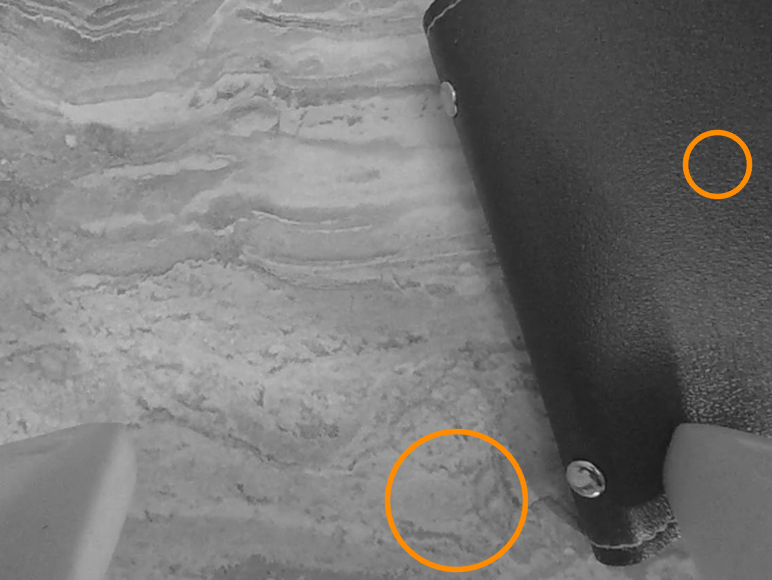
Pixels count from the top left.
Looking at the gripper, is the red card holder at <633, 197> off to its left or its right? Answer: right
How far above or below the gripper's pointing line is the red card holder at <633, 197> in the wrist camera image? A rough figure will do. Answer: up: 4 cm
